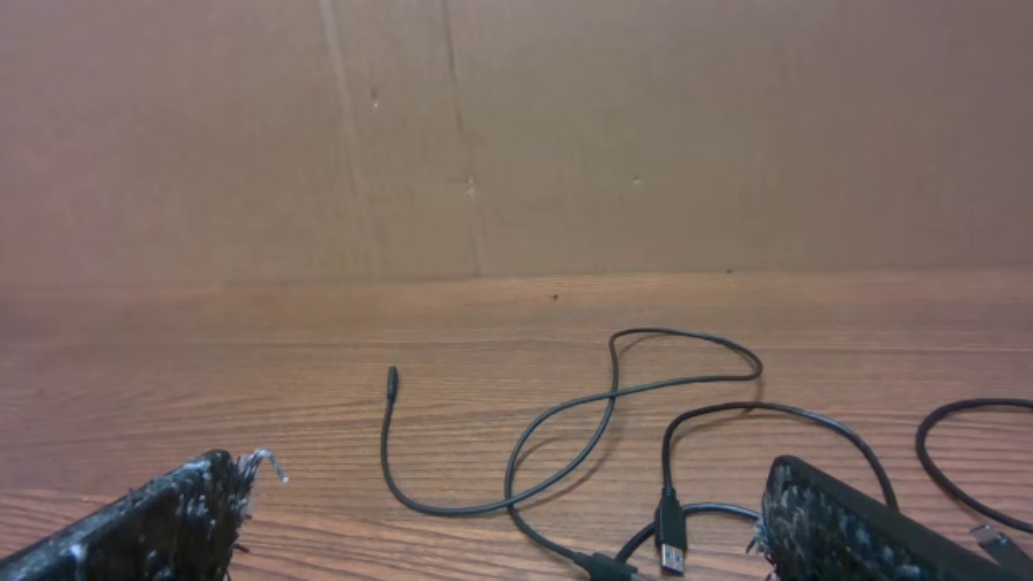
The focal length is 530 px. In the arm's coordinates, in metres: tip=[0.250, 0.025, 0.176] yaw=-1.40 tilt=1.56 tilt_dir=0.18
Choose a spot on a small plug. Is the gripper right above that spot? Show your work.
Small plug: pixel (672, 543)
Spot straight below the gripper: below the image
Error right in the image ≈ 0.067 m
Error up in the image ≈ 0.124 m
Image right, in the arm's axes = (cos(yaw), sin(yaw)) = (cos(-1.40), sin(-1.40)) = (0.170, -0.985)
Image up, in the arm's axes = (-sin(yaw), cos(yaw)) = (0.985, 0.170)
Move = error right * image right + error up * image up = 0.067 * (0.170, -0.985) + 0.124 * (0.985, 0.170) = (0.134, -0.045) m
New position = tip + move = (0.250, 0.025) + (0.134, -0.045) = (0.384, -0.020) m
Length of the move = sqrt(0.134^2 + (-0.045)^2) = 0.141 m
Lined up (within 0.02 m)? 0.141 >= 0.02, so no
